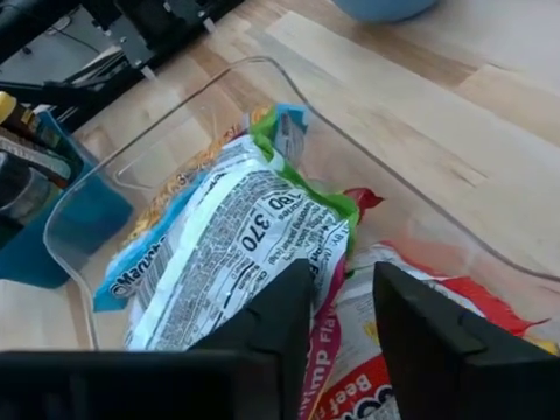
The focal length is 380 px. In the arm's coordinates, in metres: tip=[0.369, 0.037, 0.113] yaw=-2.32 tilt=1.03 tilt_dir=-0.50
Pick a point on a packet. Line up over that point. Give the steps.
Packet: pixel (232, 251)
Spot straight below the gripper: (419, 372)
Offset right in the image ≈ -0.045 m
Offset up in the image ≈ 0.021 m
Image right, in the arm's axes = (cos(yaw), sin(yaw)) = (cos(-2.32), sin(-2.32)) = (-0.681, -0.732)
Image up, in the arm's axes = (-sin(yaw), cos(yaw)) = (0.732, -0.681)
Move = offset right × image right + offset up × image up = -0.045 × (-0.681, -0.732) + 0.021 × (0.732, -0.681) = (0.046, 0.019) m
New position = tip + move = (0.369, 0.037) + (0.046, 0.019) = (0.415, 0.056) m
Length of the move = √(0.046² + 0.019²) = 0.050 m
Lined up before the move (within 0.02 m)? 0.050 ≥ 0.02, so no
